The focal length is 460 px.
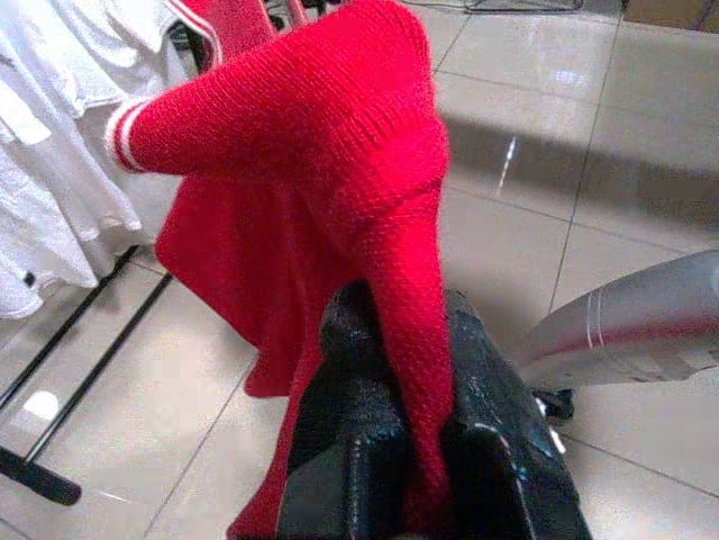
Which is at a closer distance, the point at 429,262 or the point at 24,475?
the point at 429,262

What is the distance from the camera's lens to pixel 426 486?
0.06 metres

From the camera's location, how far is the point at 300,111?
0.07 metres

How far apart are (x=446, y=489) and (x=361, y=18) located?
2.63 inches

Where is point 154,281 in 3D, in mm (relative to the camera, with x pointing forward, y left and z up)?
(1083, 498, -9)

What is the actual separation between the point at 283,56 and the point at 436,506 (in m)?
0.07

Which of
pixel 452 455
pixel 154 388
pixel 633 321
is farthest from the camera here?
pixel 154 388

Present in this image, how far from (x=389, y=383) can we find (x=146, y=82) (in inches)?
38.48

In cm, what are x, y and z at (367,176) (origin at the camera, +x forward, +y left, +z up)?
(6.2, -0.1, 1.4)

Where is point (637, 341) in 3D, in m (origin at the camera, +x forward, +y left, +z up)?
(0.411, -0.247, -0.057)

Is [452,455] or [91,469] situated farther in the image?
[91,469]

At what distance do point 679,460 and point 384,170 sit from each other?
1.03 meters

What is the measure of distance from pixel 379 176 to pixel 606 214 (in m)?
1.26

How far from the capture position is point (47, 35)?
627mm

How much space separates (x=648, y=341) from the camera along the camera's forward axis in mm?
402

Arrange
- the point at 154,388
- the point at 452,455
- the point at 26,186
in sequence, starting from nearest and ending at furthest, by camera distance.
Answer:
1. the point at 452,455
2. the point at 26,186
3. the point at 154,388

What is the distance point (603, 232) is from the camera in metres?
1.12

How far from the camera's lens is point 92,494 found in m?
0.84

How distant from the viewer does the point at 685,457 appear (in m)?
0.85

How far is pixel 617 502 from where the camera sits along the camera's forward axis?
2.692 feet

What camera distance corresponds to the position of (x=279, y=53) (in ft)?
0.22

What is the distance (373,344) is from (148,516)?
945mm
